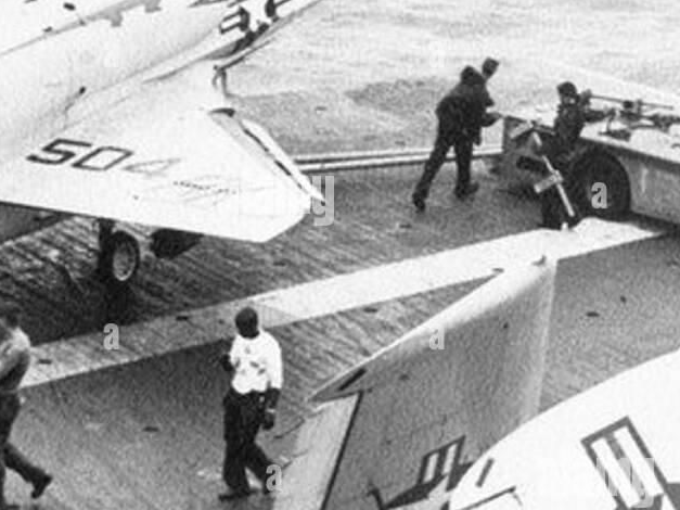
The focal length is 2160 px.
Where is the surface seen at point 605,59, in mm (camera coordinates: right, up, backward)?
(4743, 3497, -38709)

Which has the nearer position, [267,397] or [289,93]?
[267,397]

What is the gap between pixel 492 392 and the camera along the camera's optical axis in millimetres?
11234

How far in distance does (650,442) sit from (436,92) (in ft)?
59.1

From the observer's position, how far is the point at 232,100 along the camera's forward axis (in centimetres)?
2650

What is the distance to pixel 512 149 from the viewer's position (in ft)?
80.1

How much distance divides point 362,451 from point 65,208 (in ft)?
33.8

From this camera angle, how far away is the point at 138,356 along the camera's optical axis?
778 inches

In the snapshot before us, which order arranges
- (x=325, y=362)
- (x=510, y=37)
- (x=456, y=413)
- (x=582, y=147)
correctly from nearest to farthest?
(x=456, y=413) < (x=325, y=362) < (x=582, y=147) < (x=510, y=37)

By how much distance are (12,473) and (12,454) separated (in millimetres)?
836

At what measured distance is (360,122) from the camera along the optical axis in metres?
27.0

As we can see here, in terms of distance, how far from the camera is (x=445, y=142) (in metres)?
23.4

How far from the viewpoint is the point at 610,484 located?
10320mm

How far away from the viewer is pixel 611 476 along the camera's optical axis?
33.9ft

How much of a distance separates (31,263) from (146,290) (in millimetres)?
1368

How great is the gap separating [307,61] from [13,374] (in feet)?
72.6

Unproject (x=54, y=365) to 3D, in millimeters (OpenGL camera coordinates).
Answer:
(-2586, -998, -19513)

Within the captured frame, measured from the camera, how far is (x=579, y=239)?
23.0 metres

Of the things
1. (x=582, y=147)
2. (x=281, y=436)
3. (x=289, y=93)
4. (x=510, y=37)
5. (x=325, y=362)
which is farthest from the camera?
(x=510, y=37)

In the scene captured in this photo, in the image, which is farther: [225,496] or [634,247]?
[634,247]

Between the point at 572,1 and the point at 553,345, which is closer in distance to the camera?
the point at 553,345

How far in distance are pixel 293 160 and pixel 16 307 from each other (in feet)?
16.3

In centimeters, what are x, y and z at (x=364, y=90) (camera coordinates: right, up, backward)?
(33, 215, -2823)
